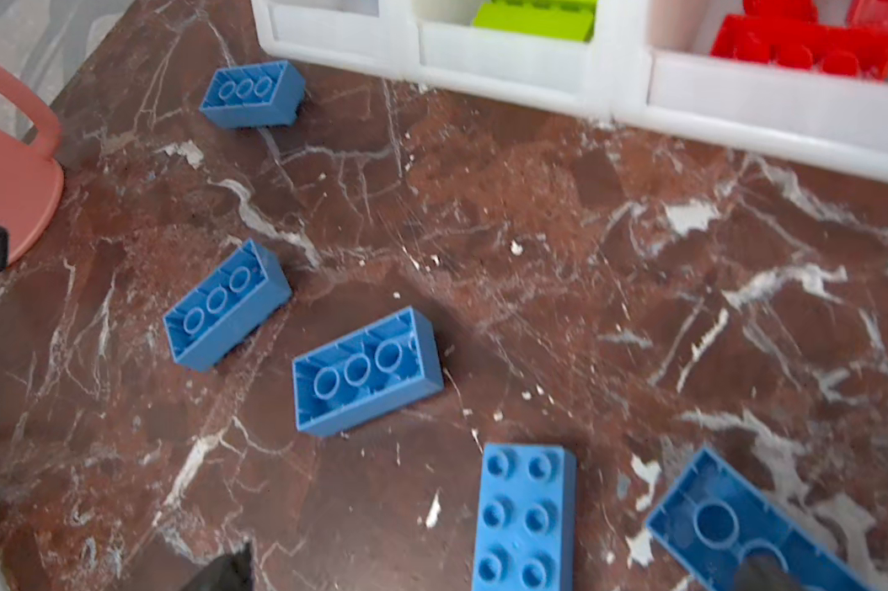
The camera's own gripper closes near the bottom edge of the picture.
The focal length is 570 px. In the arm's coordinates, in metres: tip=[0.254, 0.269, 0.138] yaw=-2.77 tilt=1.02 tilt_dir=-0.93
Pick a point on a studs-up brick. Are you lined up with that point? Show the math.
Studs-up brick: pixel (522, 588)
Going straight down, the gripper lands at: (622, 582)
Gap right in the picture: about -0.030 m
Gap up in the picture: about -0.001 m
Picture right, in the arm's axes = (cos(yaw), sin(yaw)) = (cos(-2.77), sin(-2.77)) = (-0.932, -0.363)
Picture up, in the arm's axes = (-sin(yaw), cos(yaw)) = (0.363, -0.932)
Move = gap right * picture right + gap up * picture up = -0.030 * (-0.932, -0.363) + (-0.001) * (0.363, -0.932) = (0.028, 0.012) m
Goal = tip + move = (0.254, 0.269) + (0.028, 0.012) = (0.282, 0.281) m
Distance to move = sqrt(0.028^2 + 0.012^2) = 0.030 m
Lined up (within 0.02 m)? 0.030 >= 0.02, so no
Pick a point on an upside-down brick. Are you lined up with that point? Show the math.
Upside-down brick: pixel (712, 517)
Going straight down, the gripper lands at: (622, 582)
Gap right in the picture: about 0.034 m
Gap up in the picture: about 0.017 m
Picture right, in the arm's axes = (cos(yaw), sin(yaw)) = (cos(-2.77), sin(-2.77)) = (-0.932, -0.363)
Picture up, in the arm's axes = (-sin(yaw), cos(yaw)) = (0.363, -0.932)
Move = gap right * picture right + gap up * picture up = 0.034 * (-0.932, -0.363) + 0.017 * (0.363, -0.932) = (-0.026, -0.028) m
Goal = tip + move = (0.254, 0.269) + (-0.026, -0.028) = (0.228, 0.241) m
Distance to move = sqrt((-0.026)^2 + (-0.028)^2) = 0.038 m
Lined up (within 0.02 m)? 0.038 >= 0.02, so no
